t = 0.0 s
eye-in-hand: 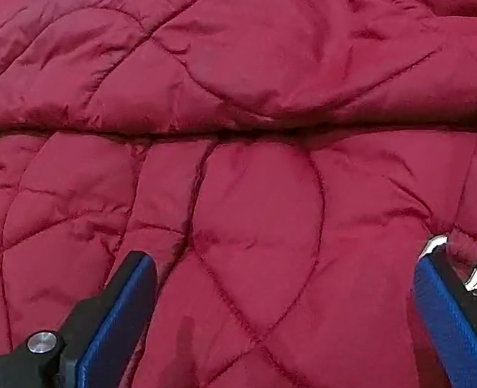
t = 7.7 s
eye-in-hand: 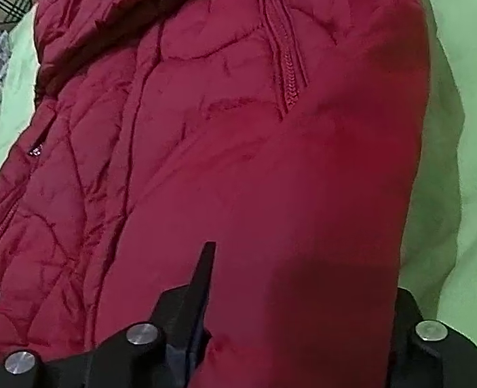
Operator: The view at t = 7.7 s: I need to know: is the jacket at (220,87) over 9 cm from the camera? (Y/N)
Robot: Y
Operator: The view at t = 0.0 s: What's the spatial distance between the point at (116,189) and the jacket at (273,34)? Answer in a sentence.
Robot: From the point at (116,189) to the jacket at (273,34) it is 10.7 cm.
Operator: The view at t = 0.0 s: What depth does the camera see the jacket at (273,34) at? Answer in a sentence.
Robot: In camera coordinates, the jacket at (273,34) has a depth of 17.7 cm.
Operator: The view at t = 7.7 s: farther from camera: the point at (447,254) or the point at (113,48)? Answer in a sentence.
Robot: Of the point at (447,254) and the point at (113,48), the one sitting further away is the point at (113,48).
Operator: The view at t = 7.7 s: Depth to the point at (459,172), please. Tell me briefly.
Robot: The point at (459,172) is at a depth of 13.6 cm.
